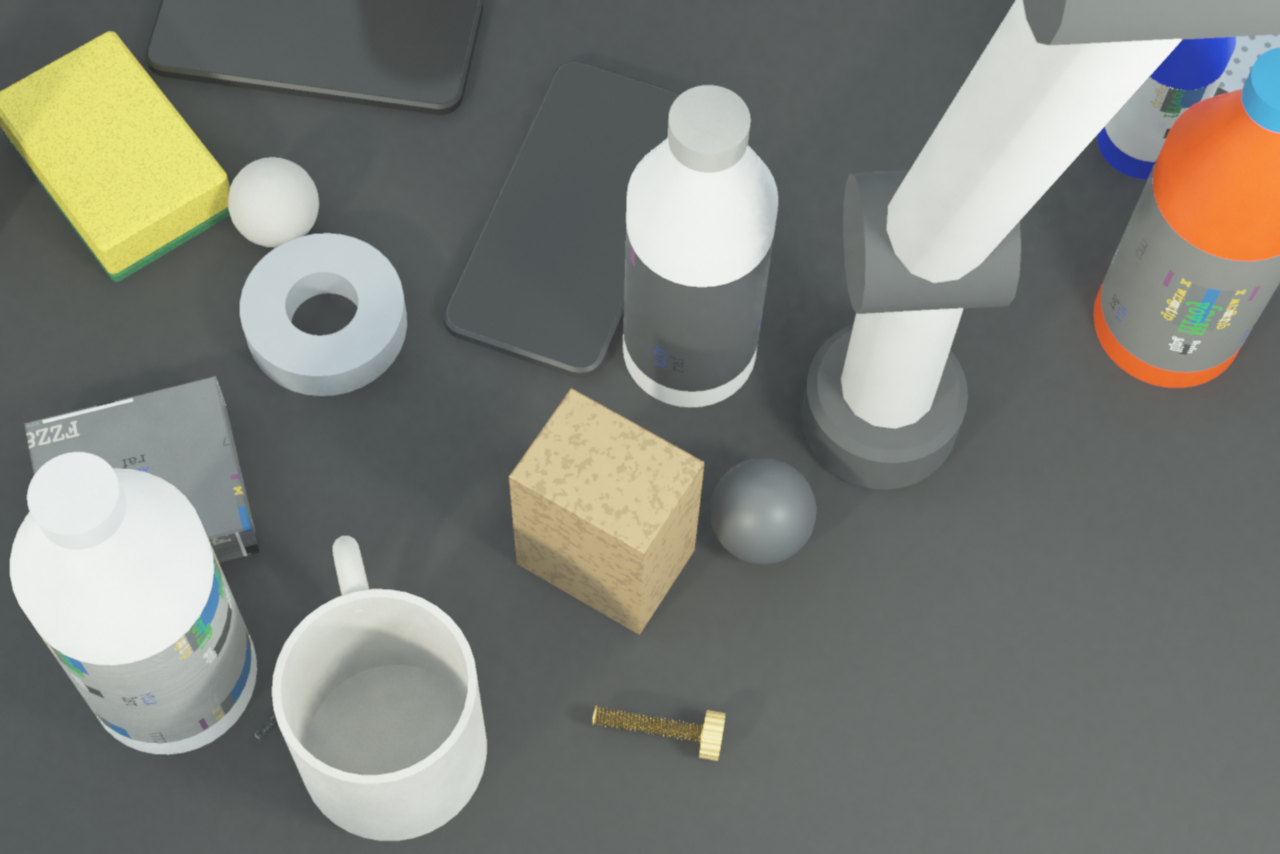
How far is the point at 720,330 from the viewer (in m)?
0.86

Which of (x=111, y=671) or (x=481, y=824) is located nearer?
(x=111, y=671)

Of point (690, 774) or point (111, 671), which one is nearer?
point (111, 671)

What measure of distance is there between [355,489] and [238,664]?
4.16 inches

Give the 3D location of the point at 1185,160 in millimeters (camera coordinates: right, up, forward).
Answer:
(212, 103, 814)

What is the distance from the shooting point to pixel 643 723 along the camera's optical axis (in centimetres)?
84.3

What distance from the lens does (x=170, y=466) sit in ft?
2.86

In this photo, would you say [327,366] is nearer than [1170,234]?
No

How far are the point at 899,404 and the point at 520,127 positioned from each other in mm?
242

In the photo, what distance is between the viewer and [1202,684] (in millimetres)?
867

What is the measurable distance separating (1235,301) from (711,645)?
0.843 feet

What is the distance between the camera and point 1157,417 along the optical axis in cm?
92.1

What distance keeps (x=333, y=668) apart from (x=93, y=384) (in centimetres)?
18.2

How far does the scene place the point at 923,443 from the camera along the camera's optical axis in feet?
2.87

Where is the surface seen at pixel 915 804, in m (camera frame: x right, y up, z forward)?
(0.111, -0.152, 0.843)

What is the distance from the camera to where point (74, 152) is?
0.93m

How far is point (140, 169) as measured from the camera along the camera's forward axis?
93.0cm
